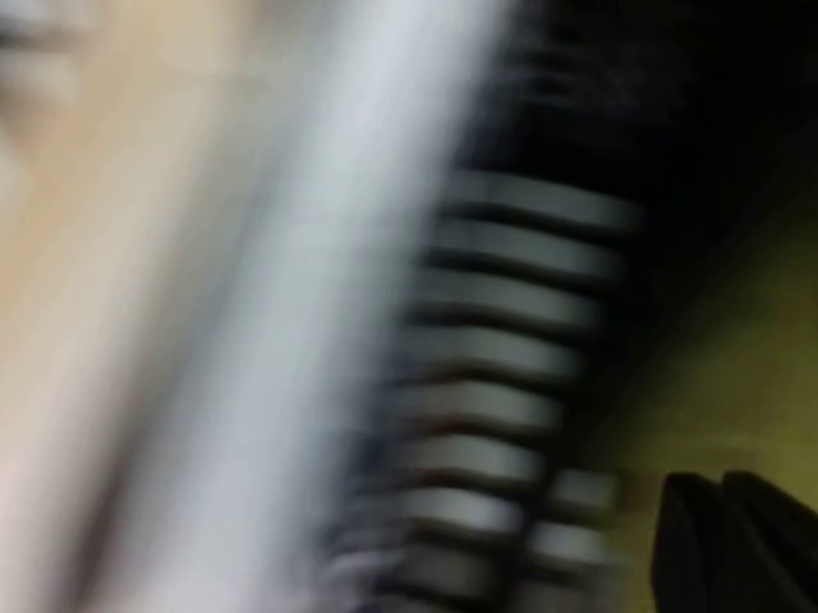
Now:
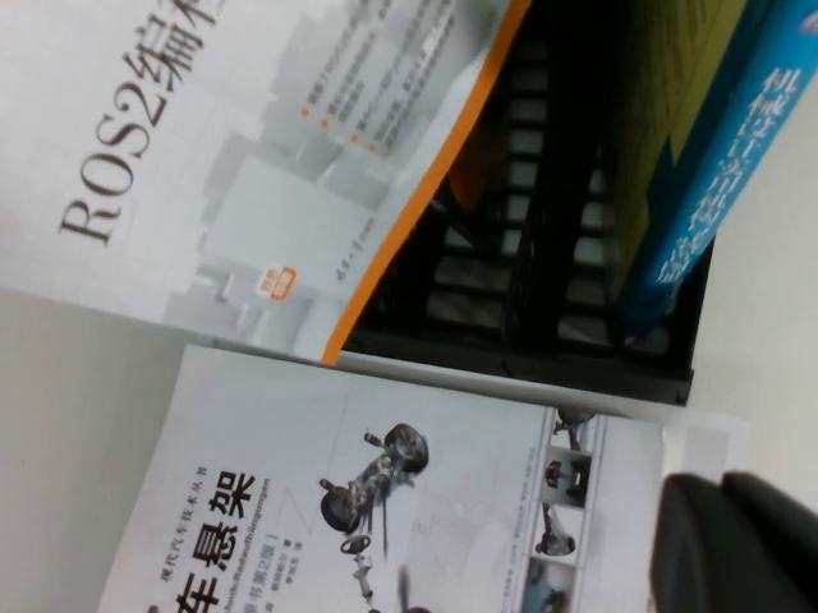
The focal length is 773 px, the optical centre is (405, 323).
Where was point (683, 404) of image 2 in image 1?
out of view
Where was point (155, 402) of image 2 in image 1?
out of view
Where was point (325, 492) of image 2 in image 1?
out of view
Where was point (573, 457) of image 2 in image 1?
out of view
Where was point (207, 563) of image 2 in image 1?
out of view
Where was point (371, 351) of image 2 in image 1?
out of view
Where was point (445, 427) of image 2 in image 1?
out of view
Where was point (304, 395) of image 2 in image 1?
out of view
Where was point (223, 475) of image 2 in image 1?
out of view
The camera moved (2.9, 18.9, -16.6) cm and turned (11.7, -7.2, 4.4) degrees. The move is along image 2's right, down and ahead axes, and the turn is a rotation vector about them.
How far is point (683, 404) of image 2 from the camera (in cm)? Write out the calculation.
Same point in image 1: out of view, so can't triangulate
Estimated depth ≈ 37.2 cm
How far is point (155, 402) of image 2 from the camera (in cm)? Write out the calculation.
Same point in image 1: out of view, so can't triangulate
Estimated depth ≈ 49.8 cm
